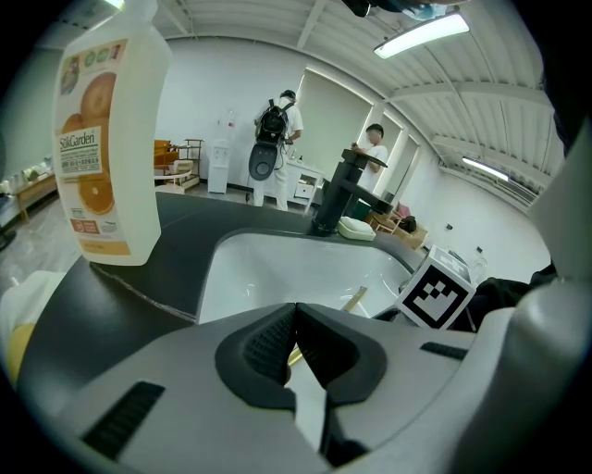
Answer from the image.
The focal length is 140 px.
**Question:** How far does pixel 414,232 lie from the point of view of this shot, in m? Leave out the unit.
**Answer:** 2.480

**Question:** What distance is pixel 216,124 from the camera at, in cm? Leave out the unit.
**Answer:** 165.8

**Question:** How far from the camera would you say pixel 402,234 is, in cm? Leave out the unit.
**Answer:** 245.6

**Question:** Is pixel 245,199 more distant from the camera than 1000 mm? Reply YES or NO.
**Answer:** YES

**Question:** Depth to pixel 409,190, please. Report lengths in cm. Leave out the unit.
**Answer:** 360.9

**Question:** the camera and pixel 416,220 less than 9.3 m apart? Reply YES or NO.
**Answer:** YES

